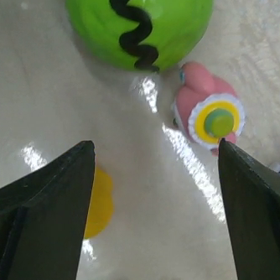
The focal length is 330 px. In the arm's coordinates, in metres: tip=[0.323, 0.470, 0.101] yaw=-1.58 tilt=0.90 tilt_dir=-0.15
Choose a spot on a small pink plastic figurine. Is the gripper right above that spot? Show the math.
Small pink plastic figurine: at (210, 116)
Spot straight below the gripper: (136, 135)
Error right in the image: about 0.034 m
Error up in the image: about 0.014 m
Image right, in the arm's axes = (cos(yaw), sin(yaw)) = (cos(-1.58), sin(-1.58)) = (-0.009, -1.000)
Image up, in the arm's axes = (-sin(yaw), cos(yaw)) = (1.000, -0.009)
Move = error right * image right + error up * image up = 0.034 * (-0.009, -1.000) + 0.014 * (1.000, -0.009) = (0.014, -0.034) m
Target = tip + move = (0.323, 0.470) + (0.014, -0.034) = (0.337, 0.436) m
Length of the move = sqrt(0.014^2 + (-0.034)^2) = 0.037 m
Lined up (within 0.02 m)? 0.037 >= 0.02, so no
